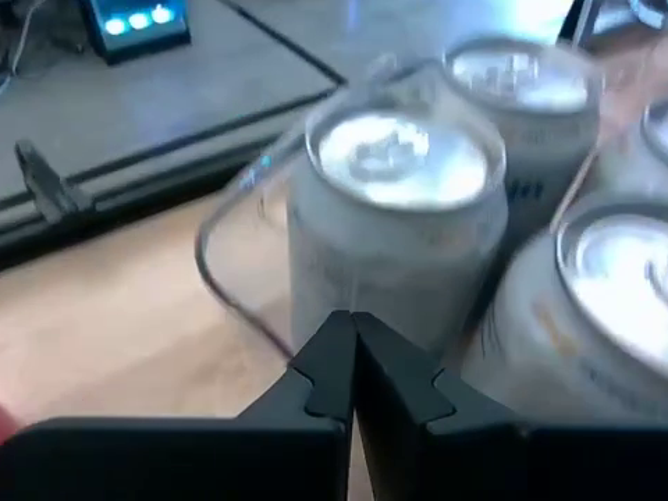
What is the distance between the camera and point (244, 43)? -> Estimated at 270.5 centimeters.
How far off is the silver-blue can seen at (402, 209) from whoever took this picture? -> 11.6 centimeters.
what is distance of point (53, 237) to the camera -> Roughly 25.4 centimeters from the viewpoint.
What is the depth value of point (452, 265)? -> It's 12.6 centimeters away.
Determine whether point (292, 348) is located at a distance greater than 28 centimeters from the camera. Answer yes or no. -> no
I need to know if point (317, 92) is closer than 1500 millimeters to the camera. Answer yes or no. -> no
